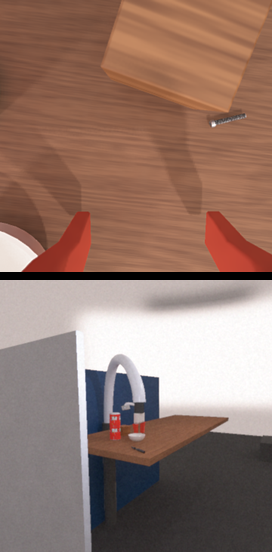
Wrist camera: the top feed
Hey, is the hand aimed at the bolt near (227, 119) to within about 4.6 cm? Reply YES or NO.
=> NO
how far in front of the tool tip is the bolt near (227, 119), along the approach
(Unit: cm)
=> 1.2
